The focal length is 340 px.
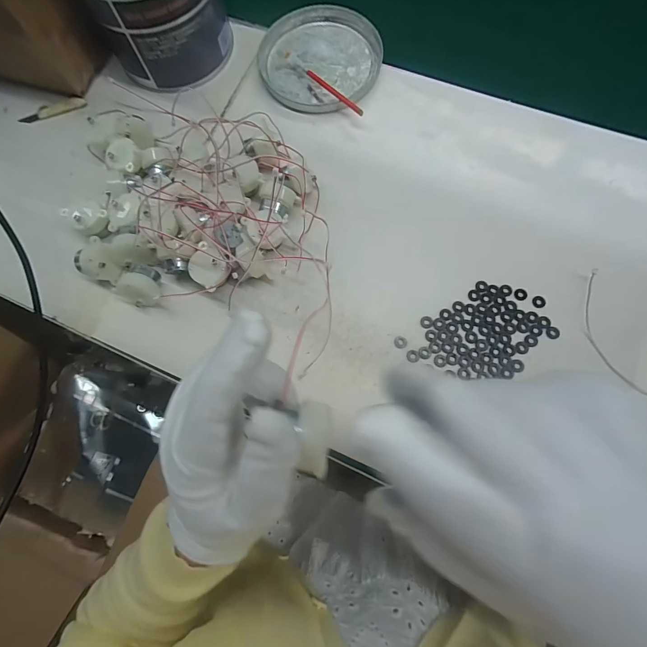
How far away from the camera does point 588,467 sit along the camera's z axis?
11.7 centimetres

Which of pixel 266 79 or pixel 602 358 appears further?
pixel 266 79

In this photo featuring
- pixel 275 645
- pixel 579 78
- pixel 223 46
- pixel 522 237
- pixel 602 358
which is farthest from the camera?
pixel 579 78

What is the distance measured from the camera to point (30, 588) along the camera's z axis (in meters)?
0.495

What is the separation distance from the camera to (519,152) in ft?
1.109

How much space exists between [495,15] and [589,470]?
3.490ft

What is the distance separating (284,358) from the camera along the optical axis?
0.288 meters

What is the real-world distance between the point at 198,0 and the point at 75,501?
0.737 m

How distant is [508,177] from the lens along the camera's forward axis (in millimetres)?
331

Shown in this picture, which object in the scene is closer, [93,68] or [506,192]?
[506,192]

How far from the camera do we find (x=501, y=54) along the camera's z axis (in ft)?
2.768

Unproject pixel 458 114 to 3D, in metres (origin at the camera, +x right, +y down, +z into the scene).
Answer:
(0.135, -0.210, 0.341)

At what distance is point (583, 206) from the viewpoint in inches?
12.45

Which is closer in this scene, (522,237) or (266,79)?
(522,237)

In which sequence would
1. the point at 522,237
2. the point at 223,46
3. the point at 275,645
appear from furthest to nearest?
1. the point at 223,46
2. the point at 522,237
3. the point at 275,645

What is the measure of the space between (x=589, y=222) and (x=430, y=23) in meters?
0.817

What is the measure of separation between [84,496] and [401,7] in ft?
4.062

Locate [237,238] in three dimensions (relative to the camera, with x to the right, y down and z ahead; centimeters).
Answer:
(-7.6, -7.5, 29.4)

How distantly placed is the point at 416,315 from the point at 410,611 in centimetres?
22.7

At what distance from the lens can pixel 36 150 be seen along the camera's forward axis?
1.145 ft

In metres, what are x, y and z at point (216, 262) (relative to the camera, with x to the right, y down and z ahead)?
(-0.092, -0.052, 0.284)

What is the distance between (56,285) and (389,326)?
31.7 centimetres

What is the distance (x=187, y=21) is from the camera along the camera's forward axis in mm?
316
